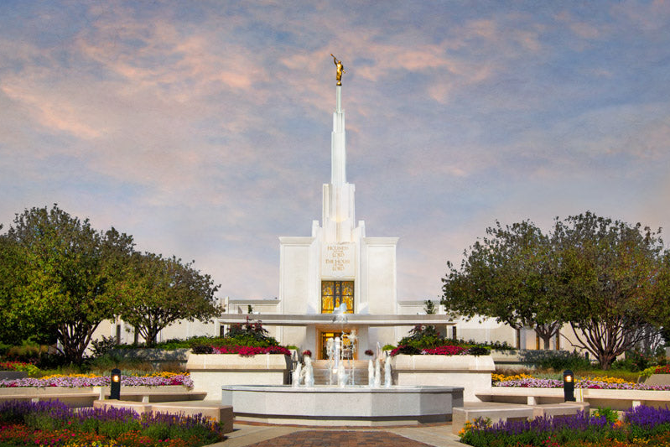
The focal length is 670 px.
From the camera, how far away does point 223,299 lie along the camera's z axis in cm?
5309

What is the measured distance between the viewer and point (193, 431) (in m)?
12.0

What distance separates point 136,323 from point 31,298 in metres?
11.3

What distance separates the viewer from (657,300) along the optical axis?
2700 cm

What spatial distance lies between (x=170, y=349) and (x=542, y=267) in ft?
62.9

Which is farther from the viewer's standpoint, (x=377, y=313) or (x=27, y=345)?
(x=377, y=313)

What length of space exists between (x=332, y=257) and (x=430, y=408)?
29.9m

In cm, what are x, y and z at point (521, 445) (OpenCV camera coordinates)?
(319, 379, 1127)

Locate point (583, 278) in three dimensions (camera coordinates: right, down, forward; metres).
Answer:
(10.40, 2.32, 27.85)

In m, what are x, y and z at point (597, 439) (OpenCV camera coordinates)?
(4.65, 3.82, 11.70)

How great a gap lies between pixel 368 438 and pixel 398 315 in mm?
24816

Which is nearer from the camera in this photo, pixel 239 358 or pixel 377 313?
pixel 239 358

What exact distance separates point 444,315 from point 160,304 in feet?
51.1

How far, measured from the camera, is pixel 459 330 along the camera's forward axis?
53210 mm

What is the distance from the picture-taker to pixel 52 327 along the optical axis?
29282mm

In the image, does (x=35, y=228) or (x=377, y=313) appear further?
(x=377, y=313)

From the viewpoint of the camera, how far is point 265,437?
43.7 ft

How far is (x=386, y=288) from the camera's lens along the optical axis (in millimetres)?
47564

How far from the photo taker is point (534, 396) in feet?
67.9

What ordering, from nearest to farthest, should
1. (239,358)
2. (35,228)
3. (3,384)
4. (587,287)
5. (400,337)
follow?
(3,384) < (239,358) < (587,287) < (35,228) < (400,337)

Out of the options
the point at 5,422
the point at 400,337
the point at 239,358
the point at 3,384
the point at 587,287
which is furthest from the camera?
the point at 400,337

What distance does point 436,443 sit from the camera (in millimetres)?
12523

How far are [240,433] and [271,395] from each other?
2.08 meters
